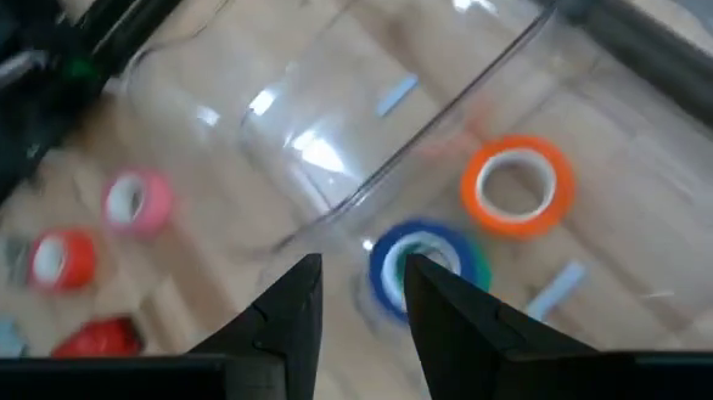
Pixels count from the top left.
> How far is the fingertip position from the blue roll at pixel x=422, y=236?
About 0.123 m.
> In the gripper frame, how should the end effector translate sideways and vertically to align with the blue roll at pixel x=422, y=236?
Right 0.042 m and down 0.042 m.
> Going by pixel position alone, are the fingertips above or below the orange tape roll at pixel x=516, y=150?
Below.
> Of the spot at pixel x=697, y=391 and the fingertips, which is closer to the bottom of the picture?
The spot at pixel x=697, y=391.
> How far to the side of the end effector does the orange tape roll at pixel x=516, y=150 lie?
Right 0.100 m.
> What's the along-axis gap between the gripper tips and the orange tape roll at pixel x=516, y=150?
About 0.136 m.
